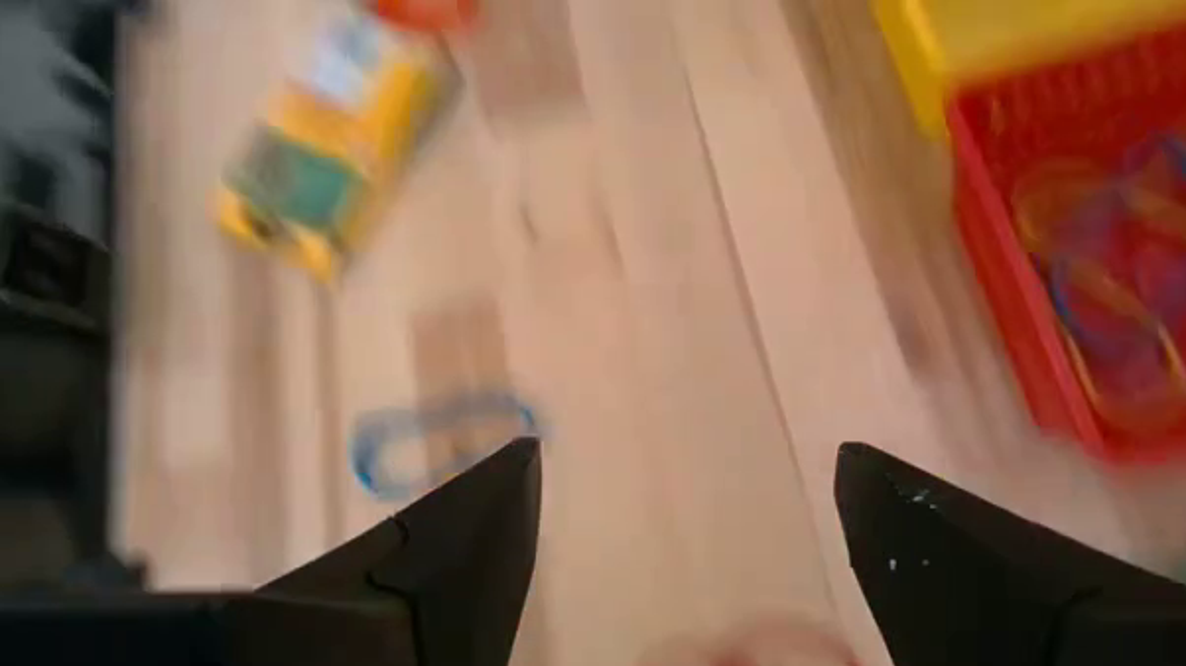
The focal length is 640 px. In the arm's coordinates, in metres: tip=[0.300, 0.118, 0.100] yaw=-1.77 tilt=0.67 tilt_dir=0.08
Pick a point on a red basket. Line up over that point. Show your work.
Red basket: at (1084, 107)
Spot straight below the gripper: (733, 501)
Error right in the picture ≈ 0.113 m
Error up in the picture ≈ 0.115 m
Picture right, in the arm's axes = (cos(yaw), sin(yaw)) = (cos(-1.77), sin(-1.77)) = (-0.198, -0.980)
Picture up, in the arm's axes = (-sin(yaw), cos(yaw)) = (0.980, -0.198)
Move = error right × picture right + error up × picture up = 0.113 × (-0.198, -0.980) + 0.115 × (0.980, -0.198) = (0.090, -0.134) m
Goal = tip + move = (0.300, 0.118) + (0.090, -0.134) = (0.390, -0.016) m
Length of the move = √(0.090² + (-0.134)²) = 0.161 m
Lined up to begin with (within 0.02 m)? 0.161 ≥ 0.02, so no
